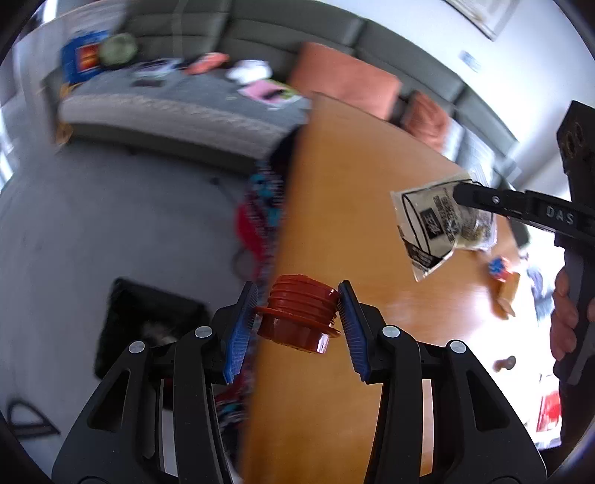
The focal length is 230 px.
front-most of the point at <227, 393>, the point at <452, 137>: point at <227, 393>
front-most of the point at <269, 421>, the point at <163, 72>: point at <269, 421>
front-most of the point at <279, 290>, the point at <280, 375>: point at <279, 290>
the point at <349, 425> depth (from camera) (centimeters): 16.1
